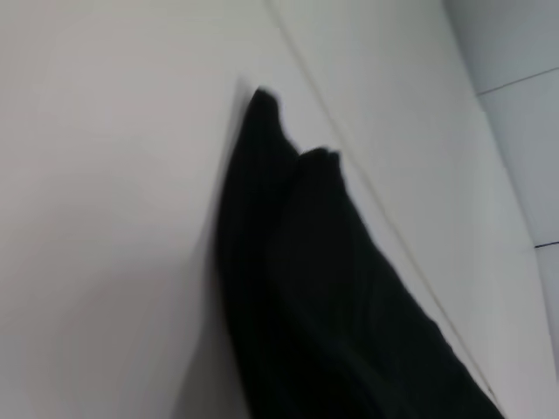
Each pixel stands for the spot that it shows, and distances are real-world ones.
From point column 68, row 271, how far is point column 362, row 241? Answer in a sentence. The direct distance between point column 68, row 271 and point column 362, row 241 works out to 7.8 in.
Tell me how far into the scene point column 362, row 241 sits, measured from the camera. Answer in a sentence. From the lens, point column 362, row 241 is about 12.2 in away.
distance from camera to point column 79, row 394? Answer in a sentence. The camera sees point column 79, row 394 at a depth of 5.5 in.
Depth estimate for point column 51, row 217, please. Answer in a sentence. Point column 51, row 217 appears at a camera distance of 5.7 in.
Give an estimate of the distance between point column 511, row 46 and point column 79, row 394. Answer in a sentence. Going straight from point column 511, row 46 to point column 79, row 394 covers 36.0 in.
